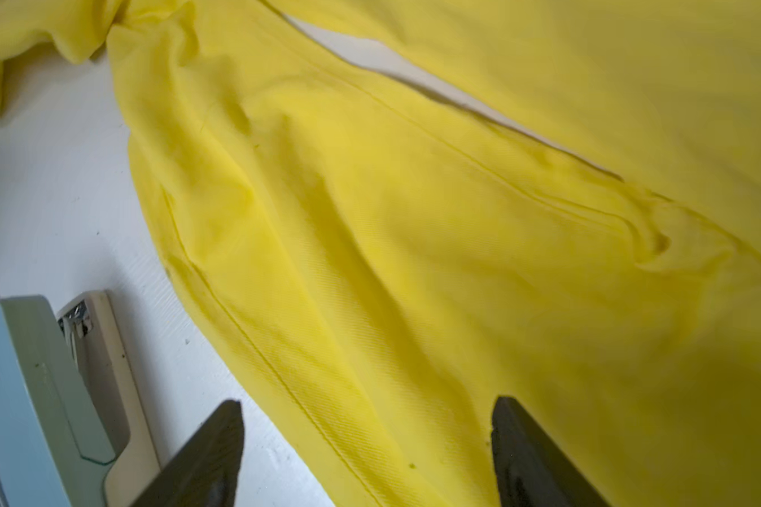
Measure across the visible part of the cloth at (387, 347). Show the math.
Real size: about 19.8 cm
Edges: (319, 479), (501, 128)
Size in pixels = sqrt((501 - 319)^2 + (479 - 128)^2) = 395 px
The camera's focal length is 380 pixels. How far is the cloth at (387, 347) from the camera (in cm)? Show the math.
Distance from the camera = focal length * real size / size in pixels = 380 * 19.8 / 395 = 19.0 cm
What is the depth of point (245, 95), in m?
0.27
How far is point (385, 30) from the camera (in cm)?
23.8
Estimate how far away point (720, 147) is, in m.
0.18
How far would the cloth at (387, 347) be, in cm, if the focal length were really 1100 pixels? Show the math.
Distance from the camera = focal length * real size / size in pixels = 1100 * 19.8 / 395 = 55.1 cm
